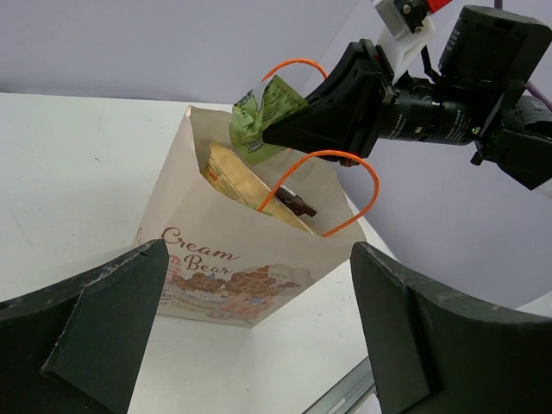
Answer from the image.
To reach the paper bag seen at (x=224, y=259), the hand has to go left.
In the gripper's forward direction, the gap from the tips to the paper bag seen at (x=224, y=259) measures 0.115 m.
